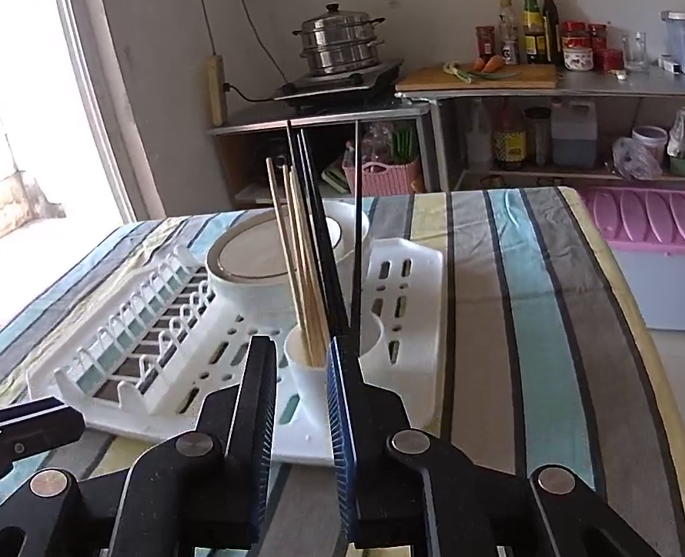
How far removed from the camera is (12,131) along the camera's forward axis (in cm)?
267.3

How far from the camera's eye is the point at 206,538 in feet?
0.223

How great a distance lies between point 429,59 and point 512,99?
1.143 feet

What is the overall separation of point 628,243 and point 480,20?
34.13 inches

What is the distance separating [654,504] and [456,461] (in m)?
0.246

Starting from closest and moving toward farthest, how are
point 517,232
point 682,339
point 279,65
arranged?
point 517,232, point 682,339, point 279,65

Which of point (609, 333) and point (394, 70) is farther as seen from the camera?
point (394, 70)

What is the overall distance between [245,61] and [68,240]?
1947 millimetres

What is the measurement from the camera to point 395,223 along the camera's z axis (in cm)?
58.8

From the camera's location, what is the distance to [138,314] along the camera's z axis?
0.467m

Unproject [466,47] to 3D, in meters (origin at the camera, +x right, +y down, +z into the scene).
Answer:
(0.441, -0.772, 1.443)

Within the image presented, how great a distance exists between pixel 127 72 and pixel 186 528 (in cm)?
137.3

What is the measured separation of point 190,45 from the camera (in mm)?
1326

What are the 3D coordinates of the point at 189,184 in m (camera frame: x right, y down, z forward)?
(-0.484, -0.295, 1.431)

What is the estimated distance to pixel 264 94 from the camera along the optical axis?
66.34 inches

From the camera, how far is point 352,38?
1305 millimetres

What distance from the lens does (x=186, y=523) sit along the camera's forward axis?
6.6 centimetres

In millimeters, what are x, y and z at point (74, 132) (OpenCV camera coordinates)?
(-841, -448, 1270)

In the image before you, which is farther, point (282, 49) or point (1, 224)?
point (1, 224)

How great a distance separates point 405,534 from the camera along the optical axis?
0.234 feet

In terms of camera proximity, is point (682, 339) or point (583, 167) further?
point (583, 167)

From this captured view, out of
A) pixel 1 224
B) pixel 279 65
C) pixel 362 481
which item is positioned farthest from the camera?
pixel 1 224

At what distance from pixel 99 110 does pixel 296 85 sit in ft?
1.975
